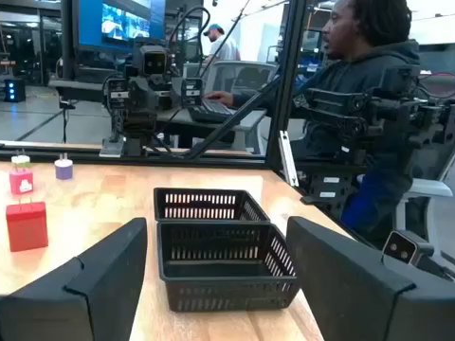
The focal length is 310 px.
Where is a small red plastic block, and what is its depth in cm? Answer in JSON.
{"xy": [26, 214], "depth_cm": 37.9}
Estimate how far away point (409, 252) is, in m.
0.39
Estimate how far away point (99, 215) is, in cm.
49.7
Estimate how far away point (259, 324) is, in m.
0.31
